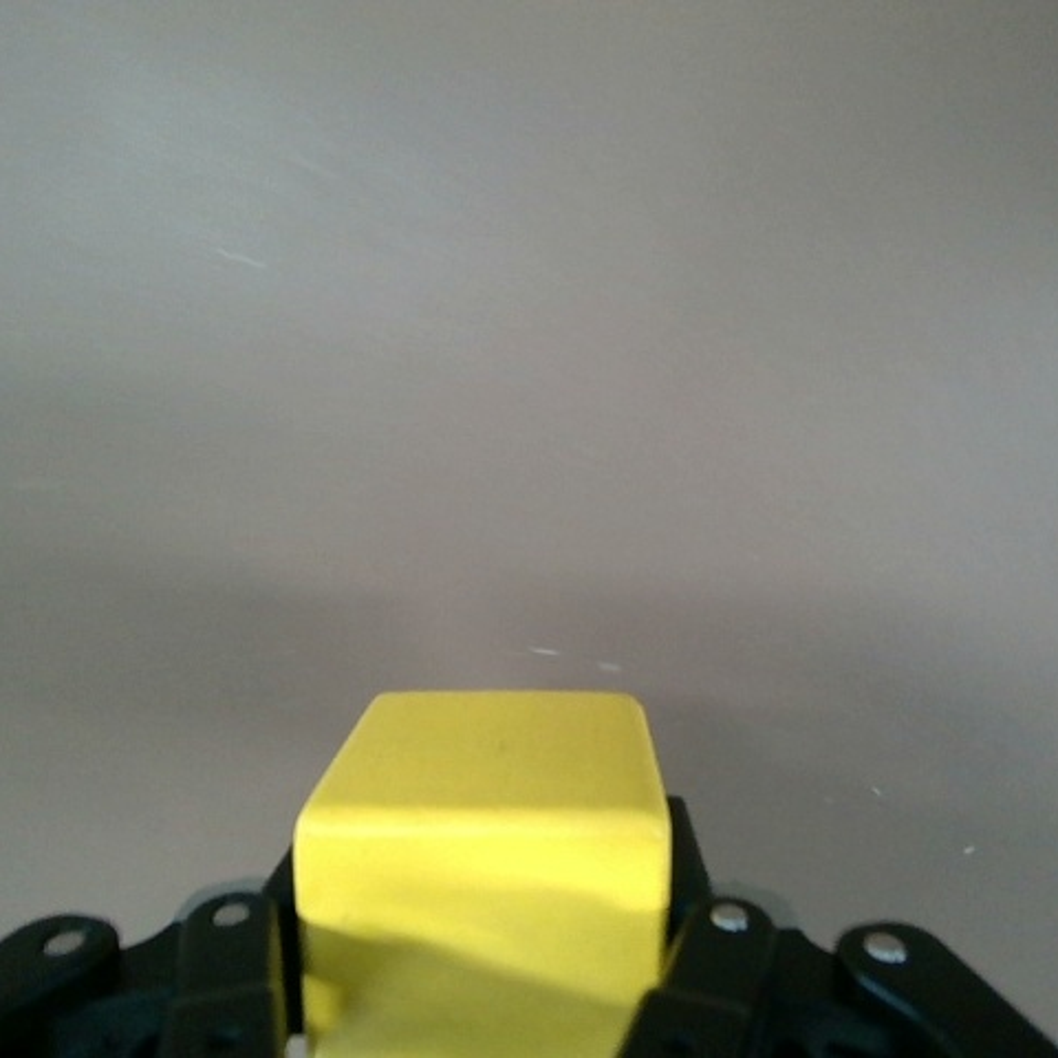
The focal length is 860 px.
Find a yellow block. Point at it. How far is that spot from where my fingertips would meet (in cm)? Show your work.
Where the fingertips would meet: at (509, 842), depth ≈ 16.4 cm
Yellow block: at (483, 838), depth ≈ 11.3 cm
Forward = object depth - fingertip depth = 11.3 - 16.4 = -5.1 cm
Right of the fingertips ≈ 0.0 cm
Down from the fingertips ≈ -1.9 cm
Distance = sqrt(forward^2 + right^2 + down^2) = sqrt((-5.1)^2 + 0.0^2 + (-1.9)^2) = 5.4 cm
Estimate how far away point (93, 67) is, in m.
0.251
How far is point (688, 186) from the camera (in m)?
0.253
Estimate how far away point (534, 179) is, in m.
0.253
